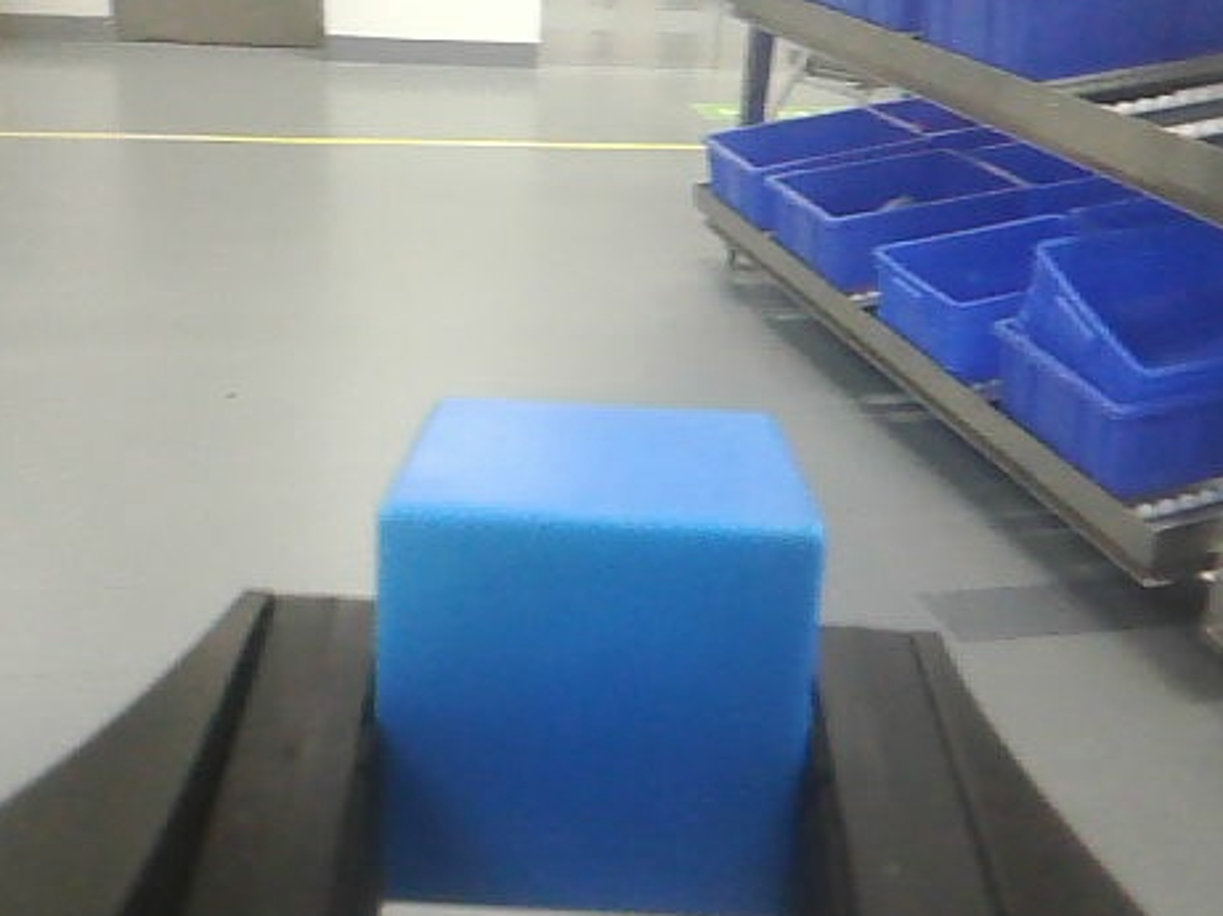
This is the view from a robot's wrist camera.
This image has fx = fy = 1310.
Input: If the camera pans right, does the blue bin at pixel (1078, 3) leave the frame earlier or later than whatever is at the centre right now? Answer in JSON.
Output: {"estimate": "later"}
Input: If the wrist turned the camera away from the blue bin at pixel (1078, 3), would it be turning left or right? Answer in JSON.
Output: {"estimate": "left"}
